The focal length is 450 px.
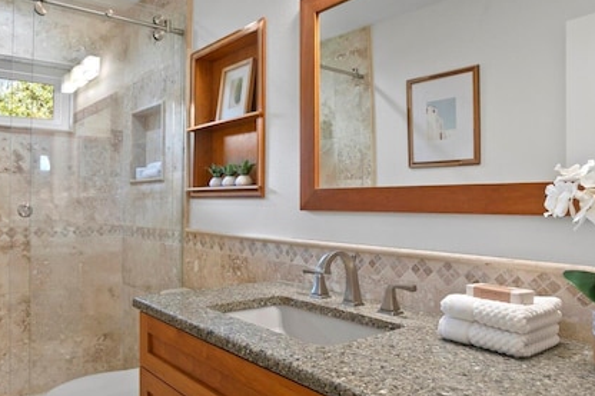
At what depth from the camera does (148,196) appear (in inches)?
90.7

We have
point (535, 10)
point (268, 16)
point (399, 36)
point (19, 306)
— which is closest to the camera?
point (535, 10)

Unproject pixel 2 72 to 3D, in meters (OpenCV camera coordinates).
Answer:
(-1.78, -0.76, 2.53)

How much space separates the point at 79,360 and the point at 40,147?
108cm

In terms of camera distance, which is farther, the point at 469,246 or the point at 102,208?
the point at 102,208

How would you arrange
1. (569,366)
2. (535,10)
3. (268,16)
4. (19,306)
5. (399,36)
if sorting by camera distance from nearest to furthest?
1. (569,366)
2. (535,10)
3. (399,36)
4. (268,16)
5. (19,306)

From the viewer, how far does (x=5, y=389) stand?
2.40m

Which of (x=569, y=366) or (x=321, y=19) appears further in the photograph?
(x=321, y=19)

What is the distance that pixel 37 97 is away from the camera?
205 centimetres

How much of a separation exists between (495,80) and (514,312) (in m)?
0.60

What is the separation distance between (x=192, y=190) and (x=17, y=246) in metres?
1.17

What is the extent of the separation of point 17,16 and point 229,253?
1804 mm

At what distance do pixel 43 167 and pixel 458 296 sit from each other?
6.20 ft

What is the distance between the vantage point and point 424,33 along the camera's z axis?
139 centimetres

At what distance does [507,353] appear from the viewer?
0.97 metres

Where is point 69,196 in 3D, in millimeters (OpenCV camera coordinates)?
(-1115, -8, 2087)

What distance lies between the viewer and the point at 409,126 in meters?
1.40

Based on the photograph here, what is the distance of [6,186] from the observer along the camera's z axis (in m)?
2.45

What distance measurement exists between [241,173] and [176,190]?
1.70ft

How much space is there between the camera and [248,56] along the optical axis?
206cm

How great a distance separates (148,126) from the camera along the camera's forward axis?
2.32 meters

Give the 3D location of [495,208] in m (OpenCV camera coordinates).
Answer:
(0.49, 0.03, 1.22)
